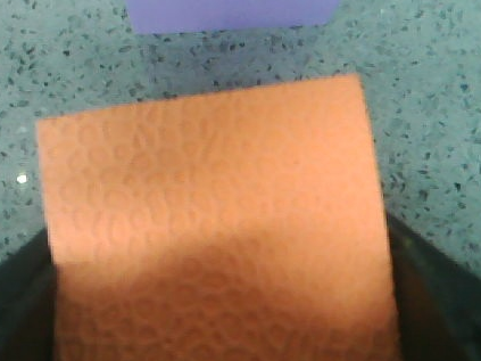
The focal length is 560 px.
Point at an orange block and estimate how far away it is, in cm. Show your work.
Position in the image: (216, 220)
Edges: (57, 266), (388, 246)
Size in pixels = √((388 − 57)² + (266 − 246)²) = 332 px
Actual size ≈ 5.6 cm
Depth = focal length × actual size ÷ size in pixels = 560 × 5.6 ÷ 332 = 9.4 cm
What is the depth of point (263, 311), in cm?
9.3
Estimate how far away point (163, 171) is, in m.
0.097
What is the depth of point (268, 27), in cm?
17.2
